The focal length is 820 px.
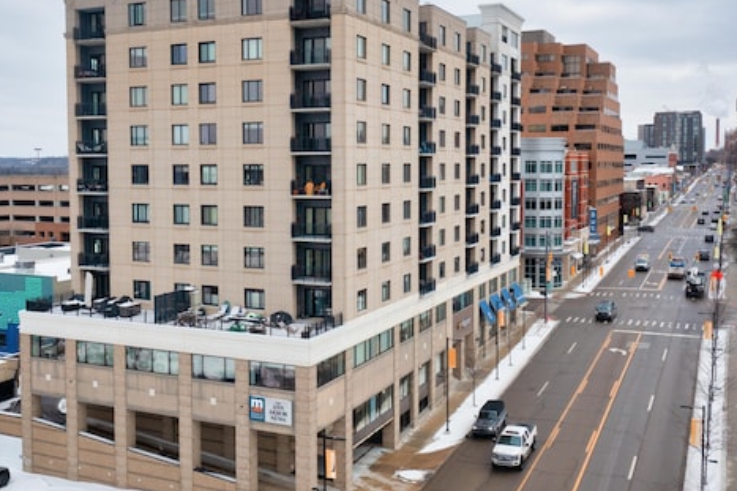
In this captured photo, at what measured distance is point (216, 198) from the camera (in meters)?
47.8

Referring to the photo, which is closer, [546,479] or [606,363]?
[546,479]

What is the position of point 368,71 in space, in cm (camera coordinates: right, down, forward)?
(-1, -1002, 4770)

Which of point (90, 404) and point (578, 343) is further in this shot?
point (578, 343)

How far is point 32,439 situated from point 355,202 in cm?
2357

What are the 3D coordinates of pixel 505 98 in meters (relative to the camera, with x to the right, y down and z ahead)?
(13.27, -14.24, 80.96)

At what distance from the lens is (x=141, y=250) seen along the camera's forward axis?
1978 inches

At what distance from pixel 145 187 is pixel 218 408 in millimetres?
15160

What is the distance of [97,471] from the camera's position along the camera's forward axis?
45.7 m

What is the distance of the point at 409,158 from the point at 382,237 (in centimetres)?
684

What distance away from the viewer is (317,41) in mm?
45967

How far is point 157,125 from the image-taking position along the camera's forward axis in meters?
48.8

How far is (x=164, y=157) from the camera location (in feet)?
160

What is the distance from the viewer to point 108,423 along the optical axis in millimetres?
50035

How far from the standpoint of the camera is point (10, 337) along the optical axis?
2953 inches

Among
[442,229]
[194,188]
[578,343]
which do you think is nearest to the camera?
[194,188]

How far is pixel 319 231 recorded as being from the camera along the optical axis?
46.5 m

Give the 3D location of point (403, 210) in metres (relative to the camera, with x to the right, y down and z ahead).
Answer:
(2.24, -2.26, 53.78)

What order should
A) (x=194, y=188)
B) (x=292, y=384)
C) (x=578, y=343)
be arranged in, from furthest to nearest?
(x=578, y=343), (x=194, y=188), (x=292, y=384)

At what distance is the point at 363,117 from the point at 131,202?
1536 cm

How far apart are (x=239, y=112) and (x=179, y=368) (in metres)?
14.8

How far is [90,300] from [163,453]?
10388mm
